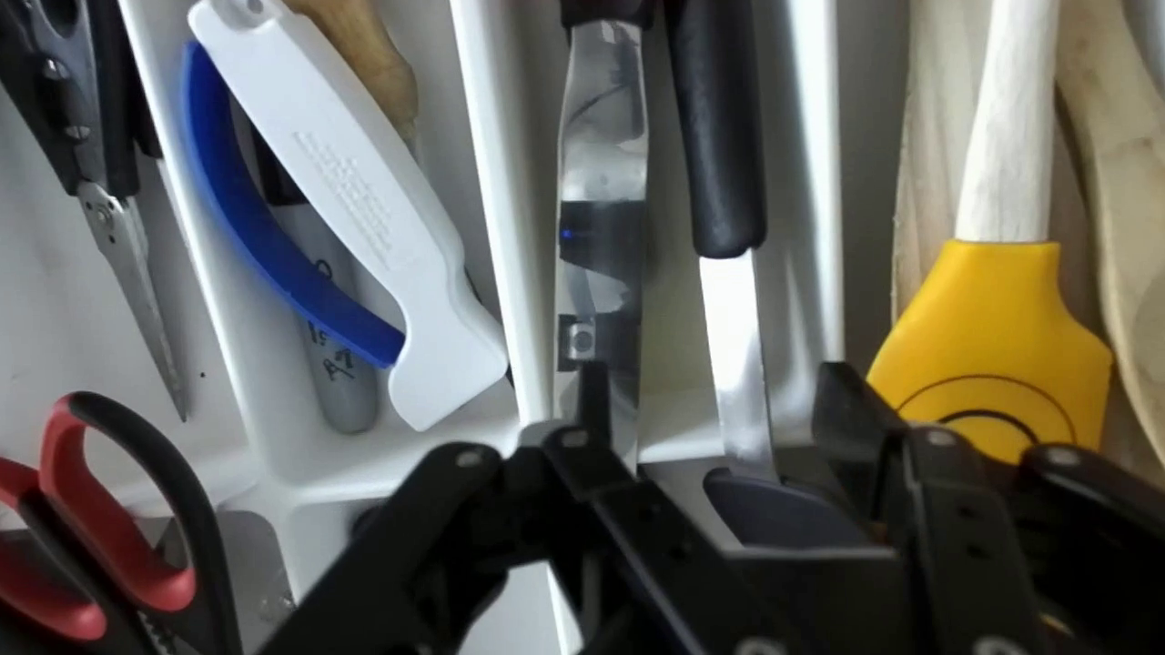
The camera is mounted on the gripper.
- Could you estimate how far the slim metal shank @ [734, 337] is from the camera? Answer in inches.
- 8 in
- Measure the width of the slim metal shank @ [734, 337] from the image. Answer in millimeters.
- 15 mm
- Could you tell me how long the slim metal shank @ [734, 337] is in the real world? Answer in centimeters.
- 6 cm
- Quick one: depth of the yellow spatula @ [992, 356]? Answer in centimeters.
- 17 cm
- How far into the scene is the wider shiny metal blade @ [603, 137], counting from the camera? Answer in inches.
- 8 in
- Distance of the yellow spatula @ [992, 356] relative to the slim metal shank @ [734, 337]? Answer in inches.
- 3 in
